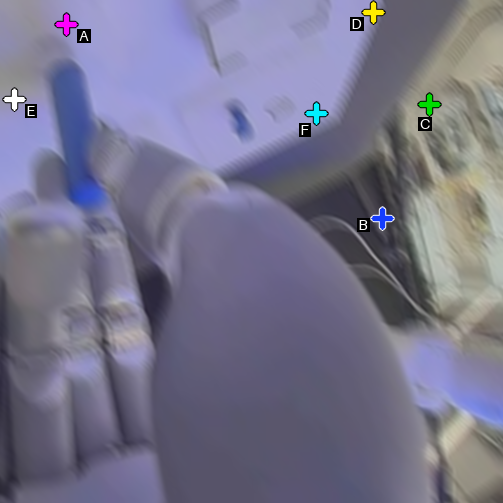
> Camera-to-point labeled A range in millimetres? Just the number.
111
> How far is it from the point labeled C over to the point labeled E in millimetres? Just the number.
3490
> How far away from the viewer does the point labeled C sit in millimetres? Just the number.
2834
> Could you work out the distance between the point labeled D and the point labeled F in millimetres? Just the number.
129
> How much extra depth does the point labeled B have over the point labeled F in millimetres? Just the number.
438
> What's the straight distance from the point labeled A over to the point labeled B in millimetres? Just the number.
780
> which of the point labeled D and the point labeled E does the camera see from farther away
point labeled D
